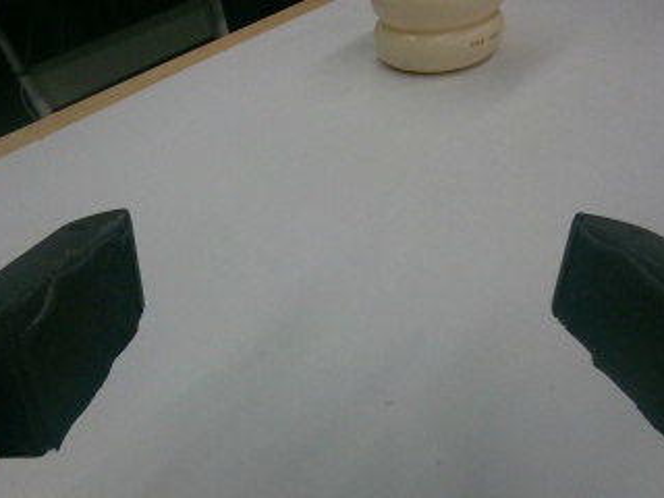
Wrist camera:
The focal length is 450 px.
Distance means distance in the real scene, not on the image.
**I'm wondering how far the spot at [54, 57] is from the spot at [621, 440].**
72.0 in

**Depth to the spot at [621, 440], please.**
5.9 in

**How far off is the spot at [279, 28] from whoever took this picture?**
20.0 in

